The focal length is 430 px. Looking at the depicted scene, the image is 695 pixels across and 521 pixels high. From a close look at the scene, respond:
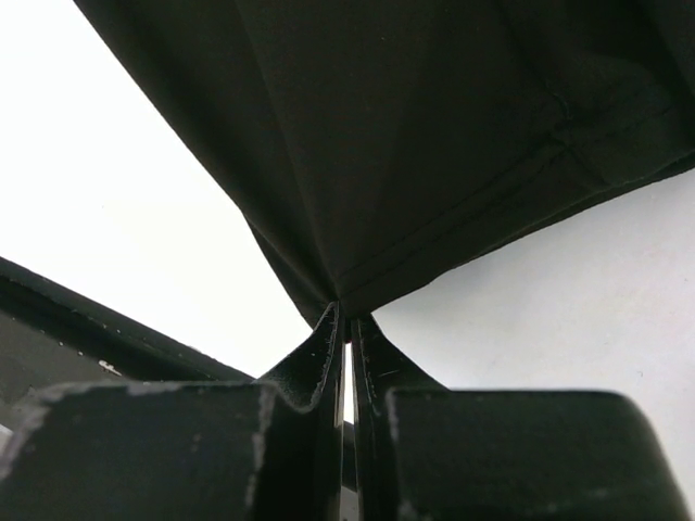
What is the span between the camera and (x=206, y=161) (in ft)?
0.521

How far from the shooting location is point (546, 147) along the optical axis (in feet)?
0.389

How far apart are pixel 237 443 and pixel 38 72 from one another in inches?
7.89

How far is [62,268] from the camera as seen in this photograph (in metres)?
0.223

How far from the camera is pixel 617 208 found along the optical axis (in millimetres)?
119

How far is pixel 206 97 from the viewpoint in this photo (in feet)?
0.494

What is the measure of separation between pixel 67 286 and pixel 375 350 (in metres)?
0.205

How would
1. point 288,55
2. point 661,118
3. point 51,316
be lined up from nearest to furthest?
point 661,118
point 288,55
point 51,316

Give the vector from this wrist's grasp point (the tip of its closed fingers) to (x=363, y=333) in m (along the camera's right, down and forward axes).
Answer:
(0.004, 0.003, -0.040)

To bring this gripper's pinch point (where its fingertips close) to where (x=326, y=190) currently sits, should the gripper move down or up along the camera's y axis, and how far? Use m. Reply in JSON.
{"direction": "up", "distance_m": 0.039}

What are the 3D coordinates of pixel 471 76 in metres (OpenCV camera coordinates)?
(0.033, -0.050, 0.118)

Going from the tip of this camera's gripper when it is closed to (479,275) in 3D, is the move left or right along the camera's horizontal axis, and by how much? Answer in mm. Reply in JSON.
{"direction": "right", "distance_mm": 44}

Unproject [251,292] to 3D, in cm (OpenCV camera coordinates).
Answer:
(-4.3, 1.6, 18.3)

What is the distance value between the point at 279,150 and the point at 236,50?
0.112 ft

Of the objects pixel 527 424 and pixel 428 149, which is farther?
pixel 428 149

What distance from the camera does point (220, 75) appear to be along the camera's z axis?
0.145 metres

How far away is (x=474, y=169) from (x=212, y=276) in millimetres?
119

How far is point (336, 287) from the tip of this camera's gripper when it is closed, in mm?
8

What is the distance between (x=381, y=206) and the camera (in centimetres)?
14.2

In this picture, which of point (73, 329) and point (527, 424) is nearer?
point (527, 424)

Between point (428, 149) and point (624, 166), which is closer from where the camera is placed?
point (624, 166)

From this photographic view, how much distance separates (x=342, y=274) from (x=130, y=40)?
0.355 feet

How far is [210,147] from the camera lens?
157 mm

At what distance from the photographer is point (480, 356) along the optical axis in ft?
0.517

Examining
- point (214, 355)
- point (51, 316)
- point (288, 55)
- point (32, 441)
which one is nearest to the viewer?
point (32, 441)

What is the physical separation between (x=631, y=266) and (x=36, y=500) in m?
0.142

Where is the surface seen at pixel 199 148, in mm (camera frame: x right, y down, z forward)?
(-56, -40, 158)
